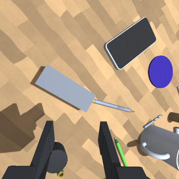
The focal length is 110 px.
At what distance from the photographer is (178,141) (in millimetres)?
263

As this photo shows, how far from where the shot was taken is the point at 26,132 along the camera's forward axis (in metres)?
0.216

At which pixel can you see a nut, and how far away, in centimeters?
(61, 175), 24.4 centimeters

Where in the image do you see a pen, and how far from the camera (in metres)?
(121,152), 0.299 metres

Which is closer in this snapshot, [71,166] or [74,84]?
[74,84]

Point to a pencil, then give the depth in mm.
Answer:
(112, 105), 280 mm

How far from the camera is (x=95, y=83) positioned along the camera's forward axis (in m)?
0.270

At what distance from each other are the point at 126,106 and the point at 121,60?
0.387 feet

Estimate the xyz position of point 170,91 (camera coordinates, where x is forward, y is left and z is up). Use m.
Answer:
(0.370, -0.243, -0.006)

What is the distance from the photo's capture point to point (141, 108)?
32.9 cm

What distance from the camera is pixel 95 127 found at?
275 millimetres

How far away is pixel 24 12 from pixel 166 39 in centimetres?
37.4

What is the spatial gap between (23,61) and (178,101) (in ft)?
1.483

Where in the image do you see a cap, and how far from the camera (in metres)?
(57,159), 0.211 metres

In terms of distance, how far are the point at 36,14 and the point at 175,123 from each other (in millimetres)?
480

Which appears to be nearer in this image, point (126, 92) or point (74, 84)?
point (74, 84)

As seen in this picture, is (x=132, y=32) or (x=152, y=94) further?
(x=152, y=94)

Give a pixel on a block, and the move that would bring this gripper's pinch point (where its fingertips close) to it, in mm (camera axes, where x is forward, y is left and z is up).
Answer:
(65, 88), offset (108, 33, 40)

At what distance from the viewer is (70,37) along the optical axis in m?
0.242

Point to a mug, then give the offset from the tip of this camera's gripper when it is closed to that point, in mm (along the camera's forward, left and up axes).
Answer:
(170, 148), offset (159, -185, -89)

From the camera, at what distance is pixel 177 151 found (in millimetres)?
251

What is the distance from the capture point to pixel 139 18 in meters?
0.313

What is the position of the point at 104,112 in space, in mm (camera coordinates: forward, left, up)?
(283, -36, -55)
